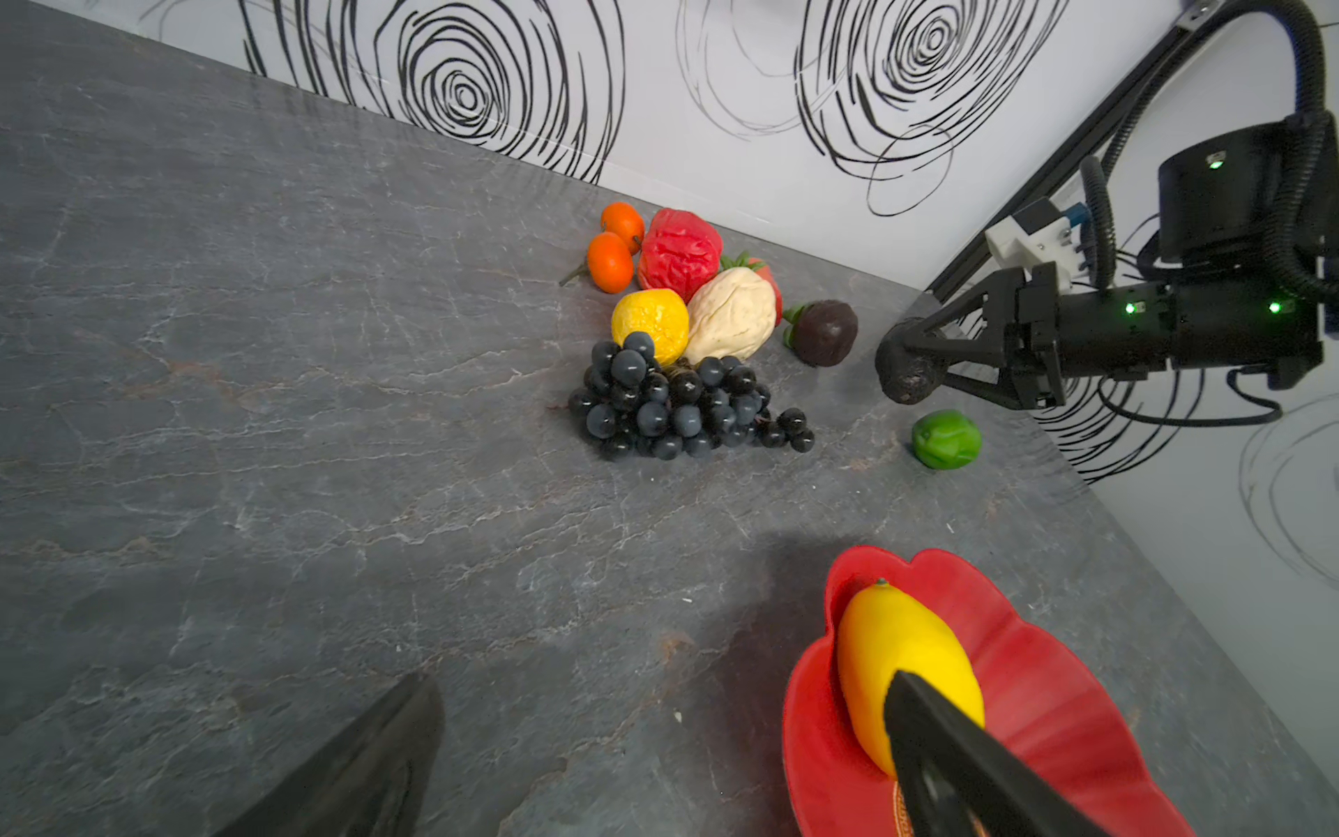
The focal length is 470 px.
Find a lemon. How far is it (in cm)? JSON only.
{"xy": [653, 312], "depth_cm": 31.6}
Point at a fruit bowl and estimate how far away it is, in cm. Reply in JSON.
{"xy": [1053, 716], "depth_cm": 27.5}
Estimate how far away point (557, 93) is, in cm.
46.9
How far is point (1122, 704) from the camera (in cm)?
36.4
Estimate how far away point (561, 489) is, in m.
0.262
